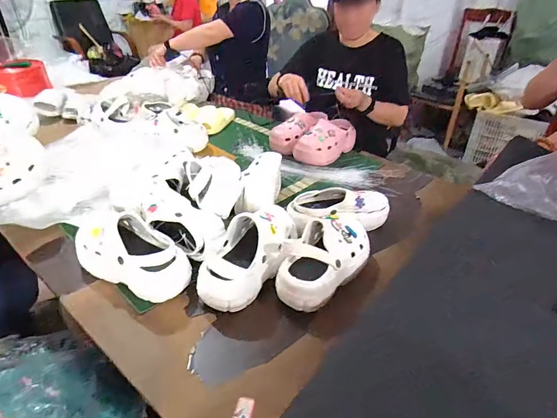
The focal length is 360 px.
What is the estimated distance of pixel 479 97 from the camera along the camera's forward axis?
2.30m

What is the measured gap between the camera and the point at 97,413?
0.58 m

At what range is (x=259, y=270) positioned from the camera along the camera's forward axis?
632 millimetres

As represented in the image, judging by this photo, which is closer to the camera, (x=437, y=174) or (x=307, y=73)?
(x=437, y=174)

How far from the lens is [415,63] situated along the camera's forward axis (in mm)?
2538

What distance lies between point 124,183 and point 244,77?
3.588ft

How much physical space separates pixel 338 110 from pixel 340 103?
0.093ft

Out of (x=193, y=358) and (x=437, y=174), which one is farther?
(x=437, y=174)

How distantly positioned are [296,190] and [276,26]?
4.437 feet

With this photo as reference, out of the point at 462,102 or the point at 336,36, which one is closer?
the point at 336,36

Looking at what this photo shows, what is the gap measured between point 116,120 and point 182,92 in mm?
293

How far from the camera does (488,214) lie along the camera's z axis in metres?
0.79

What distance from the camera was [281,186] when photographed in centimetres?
101.0

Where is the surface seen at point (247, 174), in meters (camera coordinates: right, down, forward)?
(-0.073, -0.084, 0.858)

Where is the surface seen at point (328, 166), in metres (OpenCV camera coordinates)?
(0.156, -0.131, 1.111)

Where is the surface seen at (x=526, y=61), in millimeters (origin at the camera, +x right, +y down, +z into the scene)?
(1462, -869, 2111)

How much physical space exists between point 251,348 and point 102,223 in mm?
360

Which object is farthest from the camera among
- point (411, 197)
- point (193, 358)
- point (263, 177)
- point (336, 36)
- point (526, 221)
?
point (336, 36)

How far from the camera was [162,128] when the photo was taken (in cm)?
109.5

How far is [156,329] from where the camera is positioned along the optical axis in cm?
59.8

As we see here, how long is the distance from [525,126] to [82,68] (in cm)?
247.6

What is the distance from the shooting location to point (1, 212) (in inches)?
31.56

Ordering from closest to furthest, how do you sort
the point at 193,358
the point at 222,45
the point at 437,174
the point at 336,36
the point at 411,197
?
the point at 193,358, the point at 411,197, the point at 437,174, the point at 336,36, the point at 222,45
